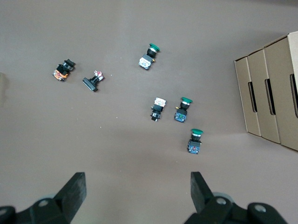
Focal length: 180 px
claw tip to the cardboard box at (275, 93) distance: 398 millimetres
